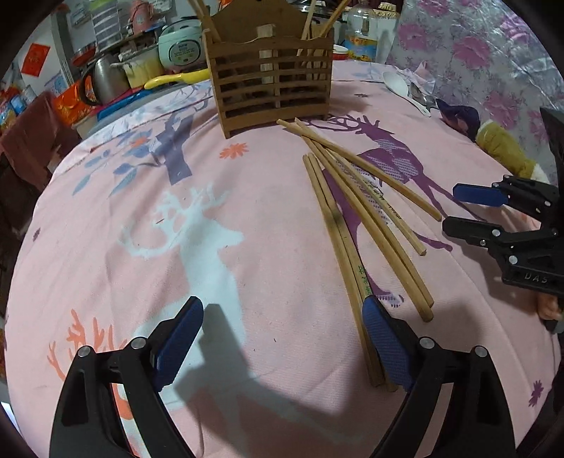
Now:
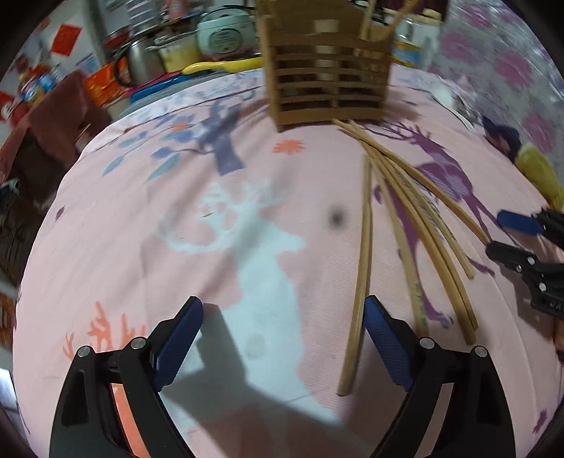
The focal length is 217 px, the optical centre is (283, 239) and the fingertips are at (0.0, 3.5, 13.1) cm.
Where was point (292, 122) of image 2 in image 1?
[238, 127]
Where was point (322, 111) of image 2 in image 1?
[266, 113]
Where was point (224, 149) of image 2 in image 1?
[176, 159]
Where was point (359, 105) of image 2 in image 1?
[302, 103]
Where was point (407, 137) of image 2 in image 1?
[353, 127]
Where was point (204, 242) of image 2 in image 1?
[157, 246]
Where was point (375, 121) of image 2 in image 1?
[321, 116]
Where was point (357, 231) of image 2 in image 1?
[296, 221]
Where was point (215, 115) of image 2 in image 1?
[170, 128]
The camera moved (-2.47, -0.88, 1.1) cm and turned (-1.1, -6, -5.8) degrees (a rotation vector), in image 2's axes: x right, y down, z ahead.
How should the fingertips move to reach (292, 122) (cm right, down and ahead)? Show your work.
Same point in image 1: (238, 127)
Lens distortion: too large to triangulate
Estimated depth: about 21.7 cm
Right of the camera: about 1.0 cm
Down from the camera: about -13.0 cm
From the fingertips = (right, down, depth) - fingertips = (1.0, -13.0, 21.7) - (0.0, 3.5, 13.1) = (1.0, -16.5, 8.6) cm
Between the fingers? no
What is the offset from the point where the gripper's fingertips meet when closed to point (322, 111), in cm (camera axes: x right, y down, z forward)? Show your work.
Same point in image 1: (266, 113)
Lens distortion: too large to triangulate
Estimated depth: about 21.1 cm
Right of the camera: about 4.4 cm
Down from the camera: about -14.4 cm
From the fingertips = (right, down, depth) - fingertips = (4.4, -14.4, 21.1) - (0.0, 3.5, 13.1) = (4.4, -17.9, 8.0) cm
Between the fingers? no
